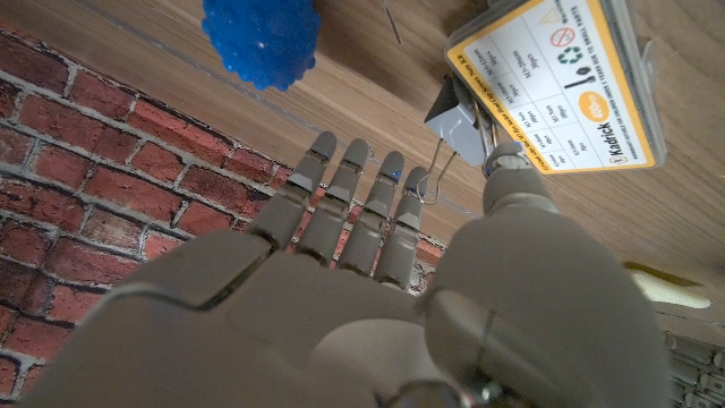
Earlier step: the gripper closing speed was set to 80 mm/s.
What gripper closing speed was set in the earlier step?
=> 80 mm/s
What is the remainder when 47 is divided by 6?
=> 5
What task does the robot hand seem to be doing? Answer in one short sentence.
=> The robot hand seems to be grasping a binder clip.
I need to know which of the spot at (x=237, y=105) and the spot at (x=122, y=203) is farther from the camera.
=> spot at (x=122, y=203)
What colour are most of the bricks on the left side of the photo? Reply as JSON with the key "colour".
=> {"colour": "red"}
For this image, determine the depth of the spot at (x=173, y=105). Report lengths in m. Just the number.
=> 0.471
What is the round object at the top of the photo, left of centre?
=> A bumpy ball
